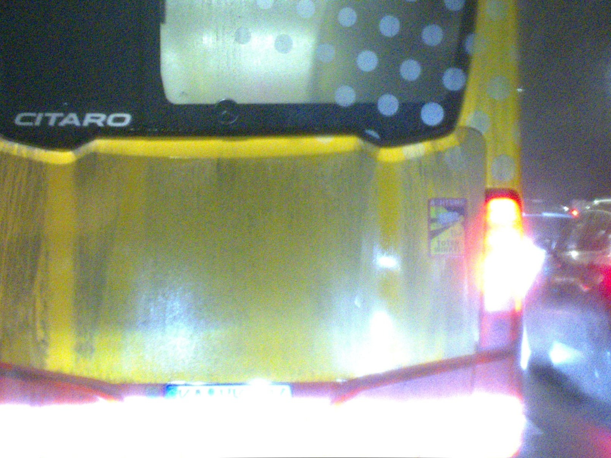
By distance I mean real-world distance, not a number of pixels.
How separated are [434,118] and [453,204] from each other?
0.37 m

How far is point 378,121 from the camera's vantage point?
539cm

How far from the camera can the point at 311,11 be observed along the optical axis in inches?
212

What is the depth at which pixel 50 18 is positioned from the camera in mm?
5393

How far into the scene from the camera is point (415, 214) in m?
5.41

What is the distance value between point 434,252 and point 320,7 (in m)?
1.11

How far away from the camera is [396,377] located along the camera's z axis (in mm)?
5395

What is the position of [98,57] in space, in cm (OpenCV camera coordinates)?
(-85, -70, 540)

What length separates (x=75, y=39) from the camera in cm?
537

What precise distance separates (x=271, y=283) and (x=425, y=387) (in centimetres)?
77

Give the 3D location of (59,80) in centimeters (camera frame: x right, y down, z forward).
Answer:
(-101, -61, 538)

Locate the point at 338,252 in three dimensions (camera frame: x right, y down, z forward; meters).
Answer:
(0.14, 0.10, 5.40)

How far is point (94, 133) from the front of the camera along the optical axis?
5381mm

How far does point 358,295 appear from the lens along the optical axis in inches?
212

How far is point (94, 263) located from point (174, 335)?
1.44 feet

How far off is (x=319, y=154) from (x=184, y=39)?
0.73m

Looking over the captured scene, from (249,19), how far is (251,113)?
381 millimetres

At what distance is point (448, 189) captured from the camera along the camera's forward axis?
212 inches
